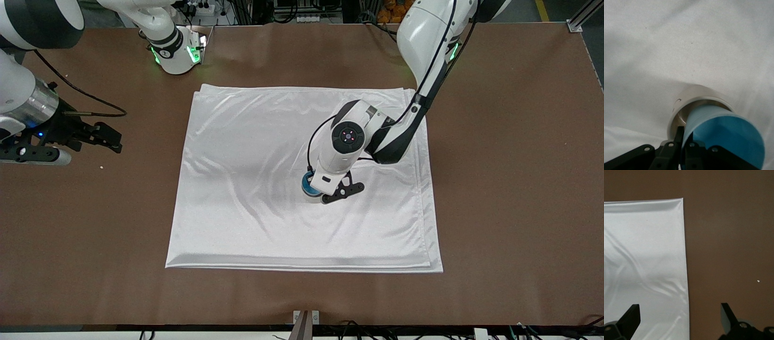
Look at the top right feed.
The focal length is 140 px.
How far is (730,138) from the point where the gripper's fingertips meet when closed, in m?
0.064

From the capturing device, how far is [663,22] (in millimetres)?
224

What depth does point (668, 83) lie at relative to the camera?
24.4cm

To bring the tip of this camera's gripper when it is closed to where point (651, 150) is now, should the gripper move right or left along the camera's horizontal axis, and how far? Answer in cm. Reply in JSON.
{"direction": "left", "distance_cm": 2.6}

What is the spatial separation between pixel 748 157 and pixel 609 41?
259mm

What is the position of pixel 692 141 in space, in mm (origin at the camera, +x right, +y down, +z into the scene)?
(3, 52, 124)

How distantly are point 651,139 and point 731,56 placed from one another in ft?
0.705

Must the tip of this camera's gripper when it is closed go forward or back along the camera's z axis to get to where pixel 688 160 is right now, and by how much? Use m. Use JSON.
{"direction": "back", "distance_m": 0.074}

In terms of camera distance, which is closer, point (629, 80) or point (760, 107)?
point (629, 80)

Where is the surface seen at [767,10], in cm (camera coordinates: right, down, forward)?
(13.3, -12.6, 22.8)

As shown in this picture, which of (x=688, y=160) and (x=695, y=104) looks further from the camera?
(x=695, y=104)

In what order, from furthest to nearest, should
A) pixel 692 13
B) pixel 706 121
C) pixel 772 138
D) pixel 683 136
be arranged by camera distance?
pixel 772 138 → pixel 692 13 → pixel 706 121 → pixel 683 136

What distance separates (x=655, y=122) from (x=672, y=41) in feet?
0.487

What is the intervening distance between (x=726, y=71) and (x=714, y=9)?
0.105 metres

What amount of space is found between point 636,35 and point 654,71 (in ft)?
0.207

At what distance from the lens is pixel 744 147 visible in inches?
6.32

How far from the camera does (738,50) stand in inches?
9.40

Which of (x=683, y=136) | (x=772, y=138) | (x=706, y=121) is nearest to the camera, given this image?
(x=683, y=136)

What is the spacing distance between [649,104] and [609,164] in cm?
15.9

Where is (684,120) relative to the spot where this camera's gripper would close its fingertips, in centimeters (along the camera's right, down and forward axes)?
(-0.3, 0.3, 9.4)

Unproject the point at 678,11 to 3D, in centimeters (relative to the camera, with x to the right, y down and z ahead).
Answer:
(-1.7, -11.9, 22.1)

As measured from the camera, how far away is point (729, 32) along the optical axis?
0.761 feet

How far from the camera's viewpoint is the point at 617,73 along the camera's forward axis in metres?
0.236

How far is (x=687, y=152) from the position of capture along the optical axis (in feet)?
0.345

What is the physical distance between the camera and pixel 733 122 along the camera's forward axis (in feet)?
0.604

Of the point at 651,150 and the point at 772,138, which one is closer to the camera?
the point at 651,150

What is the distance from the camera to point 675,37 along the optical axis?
0.229 m
